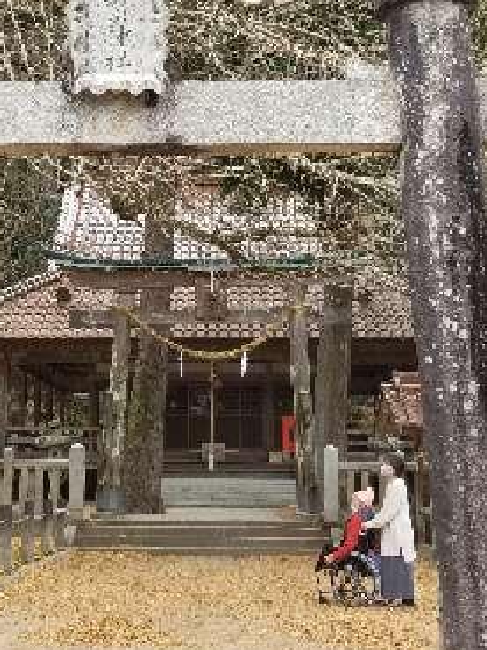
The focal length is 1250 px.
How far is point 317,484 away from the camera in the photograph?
19.8m

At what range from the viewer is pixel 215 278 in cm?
1819

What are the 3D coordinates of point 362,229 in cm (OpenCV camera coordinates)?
(172, -141, 1835)

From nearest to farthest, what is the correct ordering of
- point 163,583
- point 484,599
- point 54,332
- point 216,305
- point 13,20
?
point 484,599 < point 13,20 < point 163,583 < point 216,305 < point 54,332

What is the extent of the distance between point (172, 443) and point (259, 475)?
9.63 ft

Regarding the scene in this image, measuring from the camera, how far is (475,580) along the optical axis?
4.56 metres

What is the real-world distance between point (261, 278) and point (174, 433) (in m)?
12.8

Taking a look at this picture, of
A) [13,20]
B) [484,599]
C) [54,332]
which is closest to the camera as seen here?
[484,599]

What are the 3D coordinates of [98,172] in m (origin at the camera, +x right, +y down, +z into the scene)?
(-1.82, -1.91, 15.53)

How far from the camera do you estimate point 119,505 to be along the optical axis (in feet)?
64.3

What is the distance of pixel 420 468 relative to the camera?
61.5 ft

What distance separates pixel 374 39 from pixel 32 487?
27.7ft

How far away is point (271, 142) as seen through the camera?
5.10m

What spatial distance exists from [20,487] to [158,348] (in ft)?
10.7

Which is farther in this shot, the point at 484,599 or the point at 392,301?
the point at 392,301

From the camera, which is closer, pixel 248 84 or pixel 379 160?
pixel 248 84

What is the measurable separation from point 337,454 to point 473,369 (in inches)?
549

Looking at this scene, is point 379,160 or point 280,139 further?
point 379,160

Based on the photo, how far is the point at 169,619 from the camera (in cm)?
1223

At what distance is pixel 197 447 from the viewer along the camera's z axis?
2990 cm

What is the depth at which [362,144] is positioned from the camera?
509cm

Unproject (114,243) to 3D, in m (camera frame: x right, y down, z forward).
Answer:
(-2.46, -1.55, 23.62)

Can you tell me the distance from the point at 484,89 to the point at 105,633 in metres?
7.36
